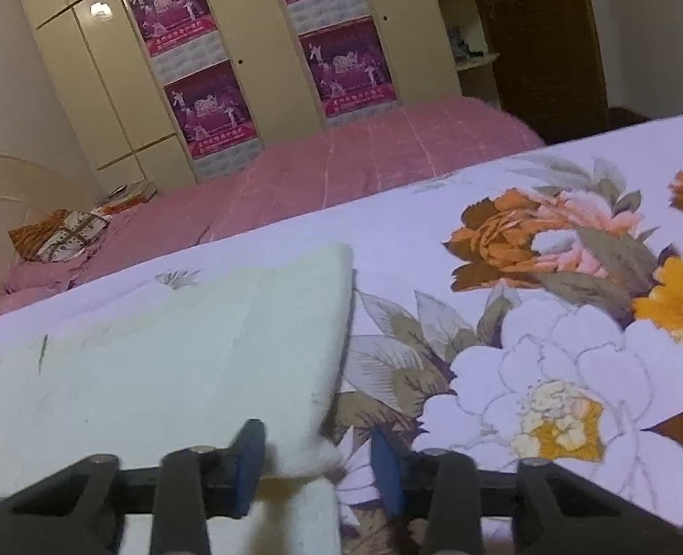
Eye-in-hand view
Query: Report the depth value at the surface at column 158, row 53. Give it in metres. Digits only.
Result: 2.15
Query: Report the depth value at the surface at column 304, row 482. Give it in metres. Digits only.
Result: 0.16
Query: Report the depth value at the surface at column 259, row 19. Give it in metres. Digits only.
Result: 2.12
